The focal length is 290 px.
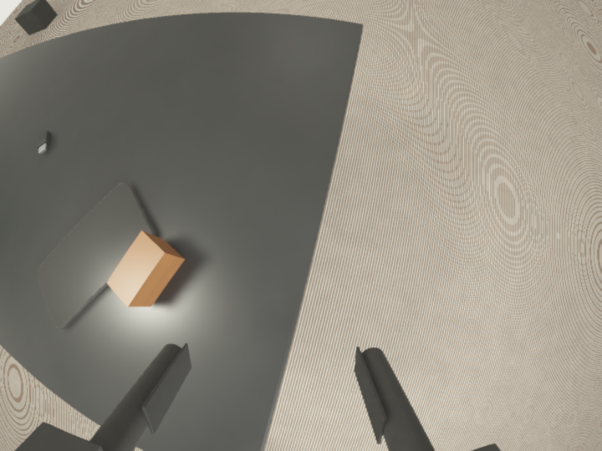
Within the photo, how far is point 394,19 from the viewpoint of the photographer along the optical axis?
1.109m

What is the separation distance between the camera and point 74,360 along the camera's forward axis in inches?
8.26

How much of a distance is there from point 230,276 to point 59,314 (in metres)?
0.191

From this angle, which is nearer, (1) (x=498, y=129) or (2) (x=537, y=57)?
(1) (x=498, y=129)

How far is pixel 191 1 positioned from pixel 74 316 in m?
1.723

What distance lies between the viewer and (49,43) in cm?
34.1

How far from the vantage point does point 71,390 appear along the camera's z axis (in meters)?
0.202

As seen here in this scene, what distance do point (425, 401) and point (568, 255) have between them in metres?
0.799

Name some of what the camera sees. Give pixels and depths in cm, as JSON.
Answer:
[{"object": "plug", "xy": [43, 141], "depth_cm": 26.3}, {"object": "block", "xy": [145, 271], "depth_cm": 19.3}]

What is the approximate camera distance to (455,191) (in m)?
0.894

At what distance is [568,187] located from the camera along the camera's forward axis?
0.879 meters

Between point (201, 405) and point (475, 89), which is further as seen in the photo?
point (475, 89)

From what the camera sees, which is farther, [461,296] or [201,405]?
[461,296]

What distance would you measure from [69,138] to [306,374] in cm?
80.4

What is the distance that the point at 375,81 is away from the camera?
1011 mm

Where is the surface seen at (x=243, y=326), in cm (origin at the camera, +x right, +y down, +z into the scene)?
(-4.5, 7.9, 21.6)

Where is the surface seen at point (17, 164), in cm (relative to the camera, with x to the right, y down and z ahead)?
(-40.3, -8.6, 27.1)

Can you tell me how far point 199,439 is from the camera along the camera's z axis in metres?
0.192
